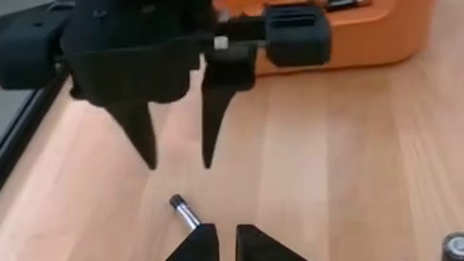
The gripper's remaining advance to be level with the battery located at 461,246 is 68 millimetres.
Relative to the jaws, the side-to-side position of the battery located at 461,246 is 105 millimetres right.
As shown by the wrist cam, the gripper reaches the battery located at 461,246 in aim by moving down.
